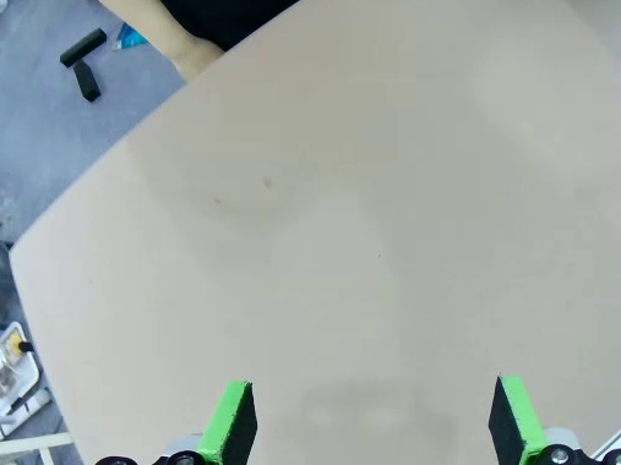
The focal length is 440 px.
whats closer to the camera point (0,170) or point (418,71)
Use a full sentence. Between point (0,170) and point (418,71), the one that comes first in depth is point (418,71).
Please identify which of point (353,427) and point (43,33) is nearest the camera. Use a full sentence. In this photo, of point (353,427) and point (43,33), the one closer to the camera is point (353,427).
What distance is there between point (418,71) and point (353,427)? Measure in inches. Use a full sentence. A string stretched from point (418,71) to point (353,427) would measure 14.2 inches.
